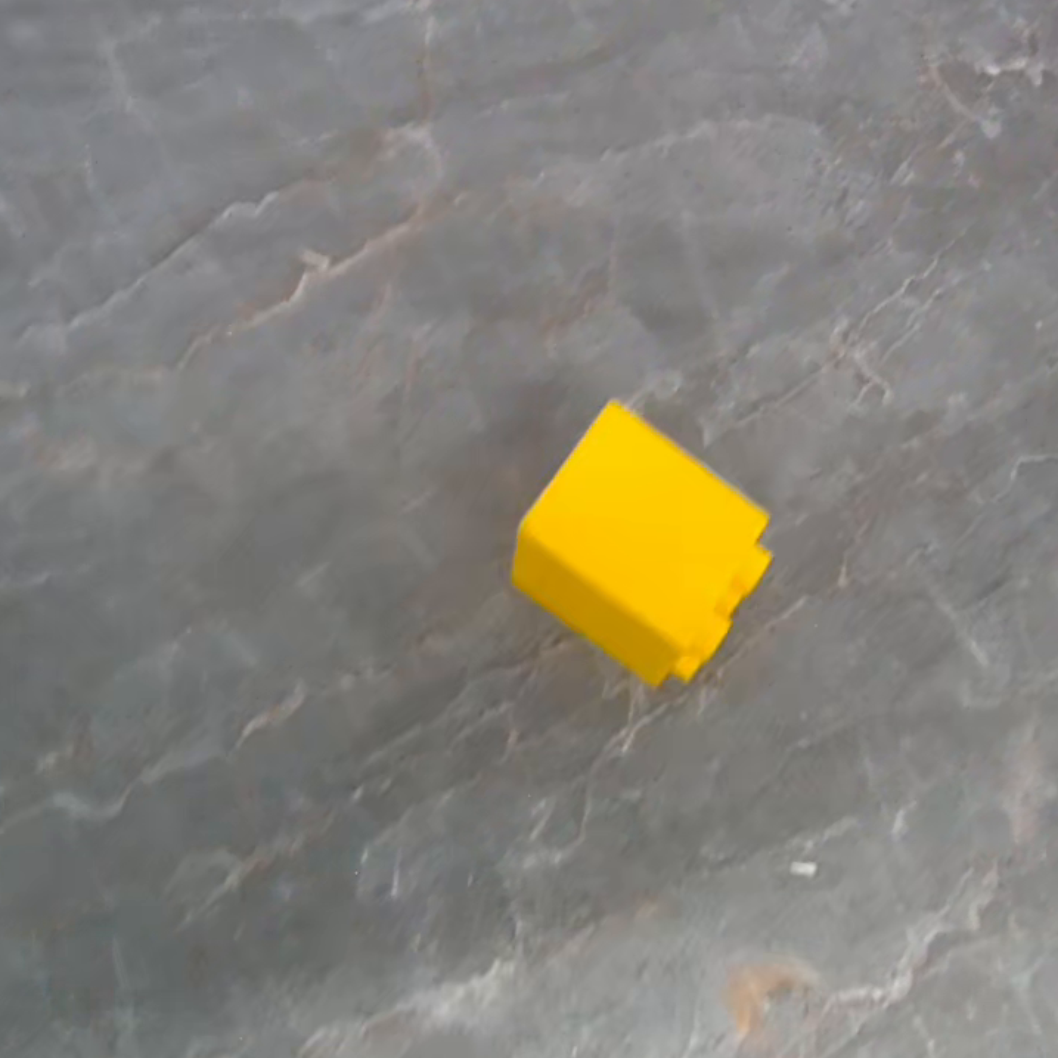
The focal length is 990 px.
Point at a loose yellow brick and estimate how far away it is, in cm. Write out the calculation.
Pixel: (638, 540)
Edge pixels: (550, 482), (733, 618)
Apparent size = sqrt((733 - 550)**2 + (618 - 482)**2) = 228 px
True size ~ 4.2 cm
Distance from the camera = focal length * true size / apparent size = 990 * 4.2 / 228 = 18.2 cm
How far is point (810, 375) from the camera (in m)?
0.24
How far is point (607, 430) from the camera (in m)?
0.19
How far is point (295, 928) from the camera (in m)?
0.19
